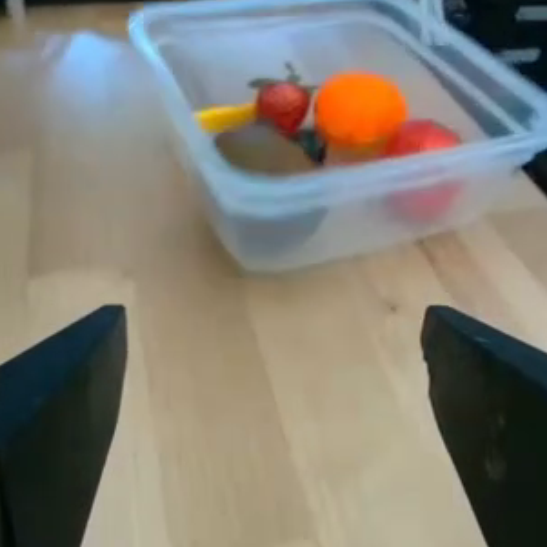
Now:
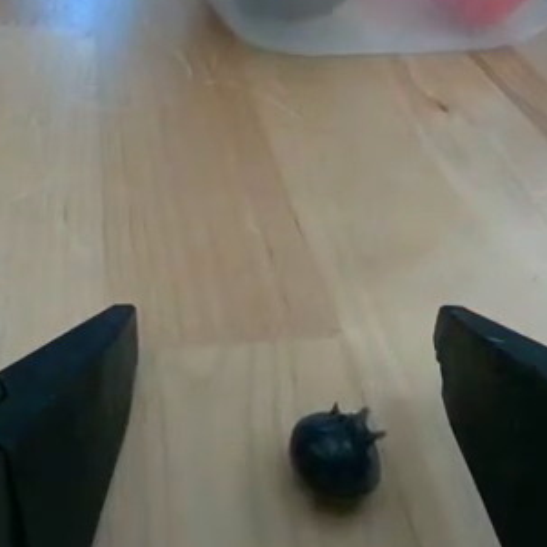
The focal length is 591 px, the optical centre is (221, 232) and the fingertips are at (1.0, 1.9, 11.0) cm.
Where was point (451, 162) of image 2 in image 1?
[396, 365]
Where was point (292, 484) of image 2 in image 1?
out of view
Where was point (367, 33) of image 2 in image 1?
[336, 245]
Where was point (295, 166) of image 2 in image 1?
[281, 382]
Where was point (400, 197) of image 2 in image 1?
[358, 406]
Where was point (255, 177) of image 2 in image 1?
[255, 398]
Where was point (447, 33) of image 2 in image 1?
[398, 233]
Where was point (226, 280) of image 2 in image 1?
[241, 500]
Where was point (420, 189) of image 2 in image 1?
[373, 397]
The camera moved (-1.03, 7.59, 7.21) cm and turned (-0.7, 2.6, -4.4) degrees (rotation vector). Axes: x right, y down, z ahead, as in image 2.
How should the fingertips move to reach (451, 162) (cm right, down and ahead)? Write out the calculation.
Same point in image 1: (396, 365)
Lens distortion: small
With the camera's turn undone = (396, 365) rotated by (0.7, -2.6, 4.4) degrees = (357, 368)
Shift in y = 368 - 162 = 206 px
Pixels from centre = 368 - 232 = 136 px
Depth = (focal length * move down - pixels from centre * move ahead) / shift = (591 * 7.59 - 136 * 7.21) / 206 = (4485.69 - 980.56) / 206 = 3505.13 / 206 = 17.0 cm
Right of the camera = (x - centre x) * depth / focal length = (451 - 221) * 17.0 / 591 = 6.6 cm
Down from the camera = (y - centre y) * depth / focal length = (162 - 232) * 17.0 / 591 = -2.0 cm
Offset = (right, down, depth) - fingertips = (6.6, -2.0, 17.0) - (1.0, 1.9, 11.0) = (5.6, -3.9, 6.0) cm
Between the fingers? no
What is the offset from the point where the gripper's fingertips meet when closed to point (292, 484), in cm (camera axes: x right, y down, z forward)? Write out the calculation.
Same point in image 1: out of view, so can't triangulate
Depth ~ 9.4 cm
Right of the camera = (x - centre x) * depth / focal length = (292 - 221) * 9.4 / 591 = 1.1 cm
Down from the camera = (y - centre y) * depth / focal length = (484 - 232) * 9.4 / 591 = 4.0 cm
Offset = (right, down, depth) - fingertips = (1.1, 4.0, 9.4) - (1.0, 1.9, 11.0) = (0.1, 2.1, -1.6) cm
Between the fingers? maybe
